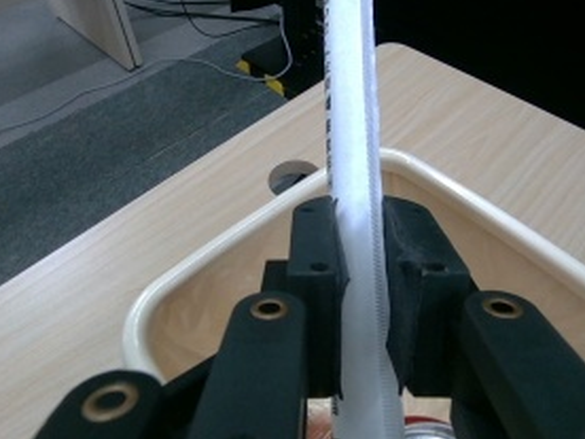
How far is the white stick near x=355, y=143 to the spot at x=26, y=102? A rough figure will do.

About 178cm.

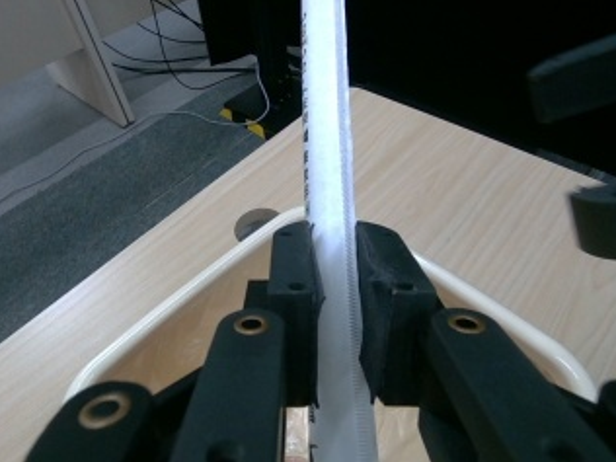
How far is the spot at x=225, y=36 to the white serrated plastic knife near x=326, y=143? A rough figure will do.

About 160cm.

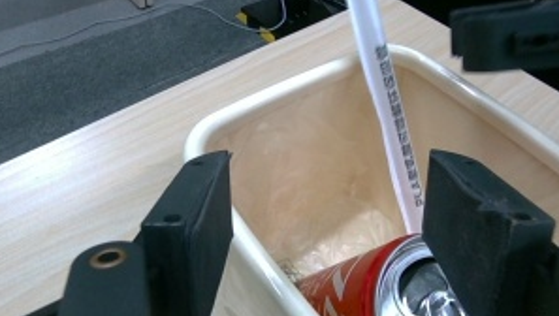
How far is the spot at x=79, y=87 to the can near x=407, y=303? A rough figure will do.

About 143cm.

